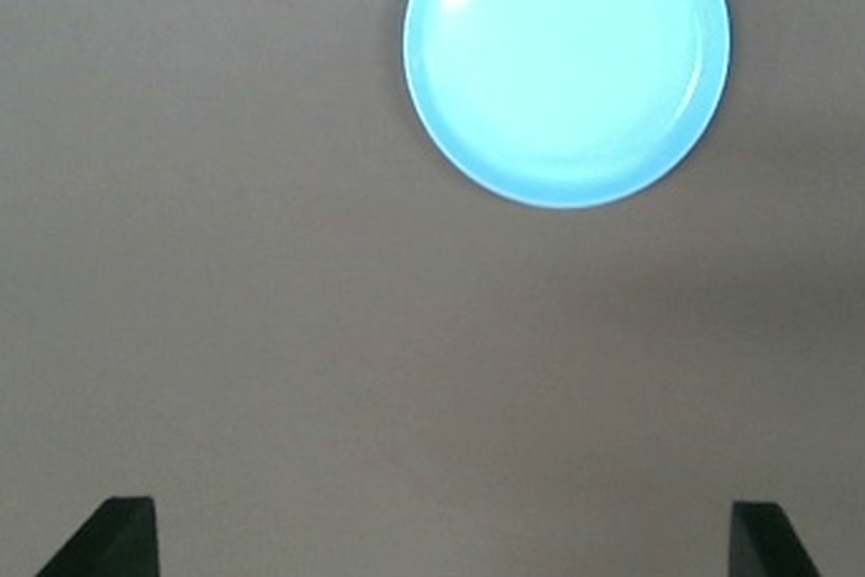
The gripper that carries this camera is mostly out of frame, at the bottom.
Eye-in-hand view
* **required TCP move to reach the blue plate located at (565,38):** Right: 1.8 inches, up: 4.5 inches and forward: 16.3 inches
